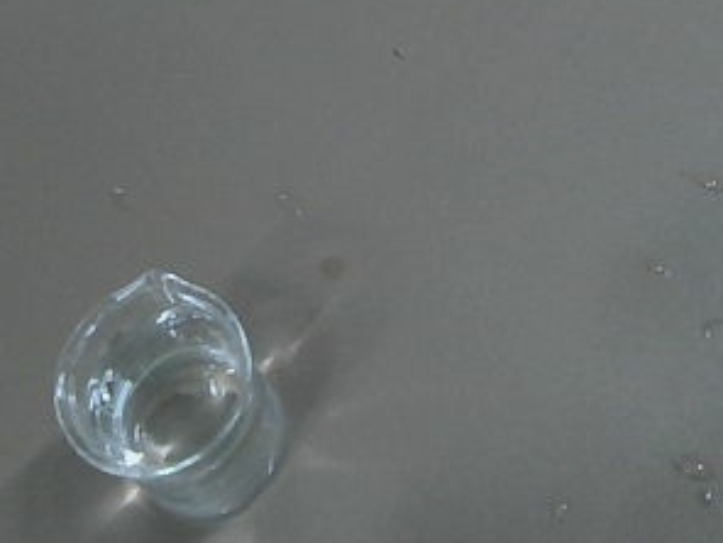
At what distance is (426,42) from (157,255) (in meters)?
0.115

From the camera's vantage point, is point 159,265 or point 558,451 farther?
point 159,265

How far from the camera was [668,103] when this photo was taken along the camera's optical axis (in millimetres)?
360

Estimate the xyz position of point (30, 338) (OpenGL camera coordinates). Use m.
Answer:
(-0.104, -0.021, -0.355)

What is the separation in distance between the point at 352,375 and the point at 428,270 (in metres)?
0.040

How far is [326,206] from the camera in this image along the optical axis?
0.361m

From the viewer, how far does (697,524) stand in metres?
0.313

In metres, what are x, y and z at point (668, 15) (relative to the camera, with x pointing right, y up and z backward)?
(0.102, 0.085, -0.372)

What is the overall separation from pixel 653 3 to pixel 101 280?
0.204 m

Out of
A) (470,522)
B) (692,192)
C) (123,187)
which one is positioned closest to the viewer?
(470,522)

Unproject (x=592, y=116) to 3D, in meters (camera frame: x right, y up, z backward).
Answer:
(0.074, 0.050, -0.362)

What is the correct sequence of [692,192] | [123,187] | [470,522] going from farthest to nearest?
[123,187]
[692,192]
[470,522]

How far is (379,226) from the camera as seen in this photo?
1.168 ft

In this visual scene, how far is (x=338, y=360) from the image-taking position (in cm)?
34.1

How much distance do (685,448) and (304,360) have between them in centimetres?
11.1

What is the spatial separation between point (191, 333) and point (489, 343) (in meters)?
0.088

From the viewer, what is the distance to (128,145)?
378mm

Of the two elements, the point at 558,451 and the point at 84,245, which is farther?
the point at 84,245

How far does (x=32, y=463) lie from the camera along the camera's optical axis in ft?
1.117

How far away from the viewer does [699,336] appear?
33.1 centimetres

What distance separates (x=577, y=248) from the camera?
346mm

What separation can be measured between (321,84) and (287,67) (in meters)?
0.014
